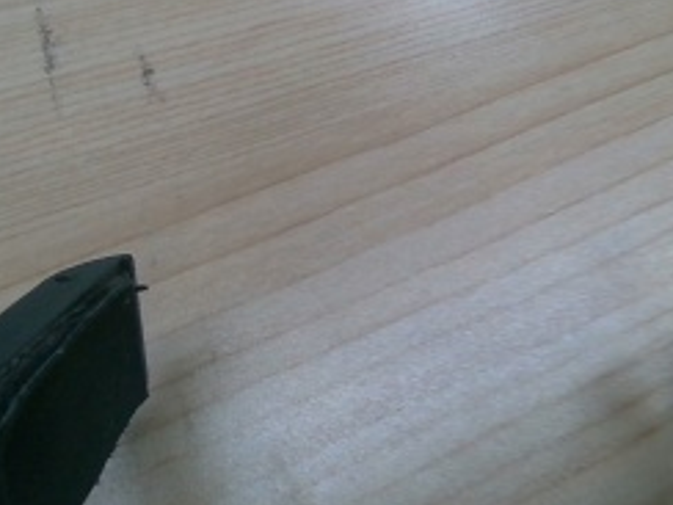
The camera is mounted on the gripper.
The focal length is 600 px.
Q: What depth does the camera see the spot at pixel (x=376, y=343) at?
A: 4.4 inches
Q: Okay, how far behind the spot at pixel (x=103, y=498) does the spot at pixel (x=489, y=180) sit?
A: 1.0 inches
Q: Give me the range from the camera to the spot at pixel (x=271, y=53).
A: 5.7 inches
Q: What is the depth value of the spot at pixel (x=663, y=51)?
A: 5.6 inches
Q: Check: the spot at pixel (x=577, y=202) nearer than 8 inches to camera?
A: yes
